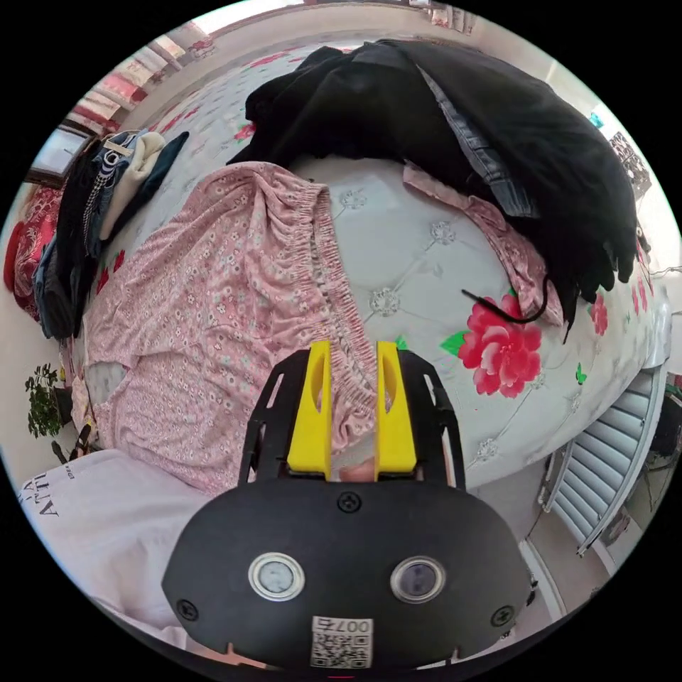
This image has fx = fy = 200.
- what is distance between the spot at x=501, y=374 and the spot at x=341, y=276
Measure in inches.
- 13 in
- From the viewpoint of this shot, is the spot at x=360, y=184 under 7 in away? Reply YES or NO.
- NO
- Report the point-to-point distance between the spot at x=284, y=187 and the spot at x=334, y=258. Measure in inches.
- 7 in
- Give me the depth of the spot at x=341, y=276. Measure in inches.
- 12 in
- How far into the scene is the spot at x=469, y=477, counting from the camera? Measure in inches.
- 11 in
- What is the depth value of the spot at x=501, y=374? Measure in inches.
- 11 in
